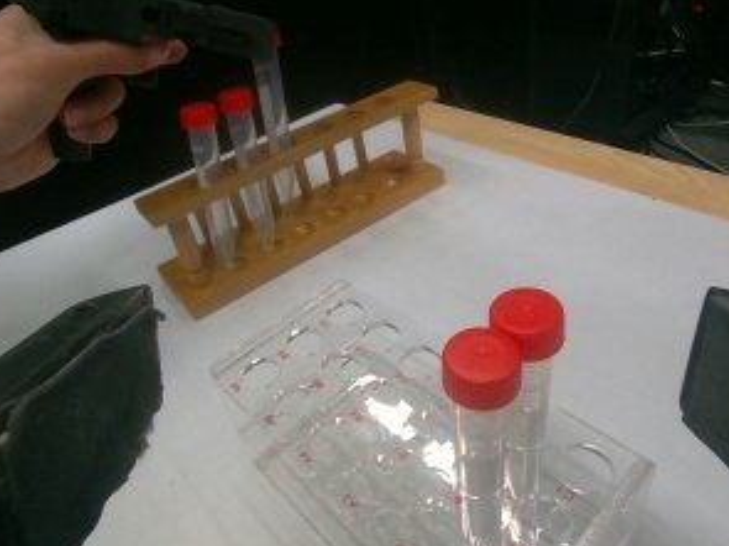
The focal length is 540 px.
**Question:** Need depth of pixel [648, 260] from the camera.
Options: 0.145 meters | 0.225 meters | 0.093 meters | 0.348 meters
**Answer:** 0.348 meters

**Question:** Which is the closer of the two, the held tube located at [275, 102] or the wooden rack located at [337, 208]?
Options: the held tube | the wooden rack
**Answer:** the held tube

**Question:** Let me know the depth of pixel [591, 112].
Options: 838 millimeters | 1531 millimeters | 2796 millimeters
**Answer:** 1531 millimeters

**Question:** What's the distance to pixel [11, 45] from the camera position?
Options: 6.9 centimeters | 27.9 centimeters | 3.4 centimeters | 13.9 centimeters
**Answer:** 27.9 centimeters

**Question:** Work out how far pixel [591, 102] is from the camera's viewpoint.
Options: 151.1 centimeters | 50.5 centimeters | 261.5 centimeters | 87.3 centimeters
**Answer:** 151.1 centimeters

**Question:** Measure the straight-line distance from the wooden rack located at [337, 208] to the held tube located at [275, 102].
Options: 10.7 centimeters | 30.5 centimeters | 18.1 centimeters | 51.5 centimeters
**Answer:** 10.7 centimeters

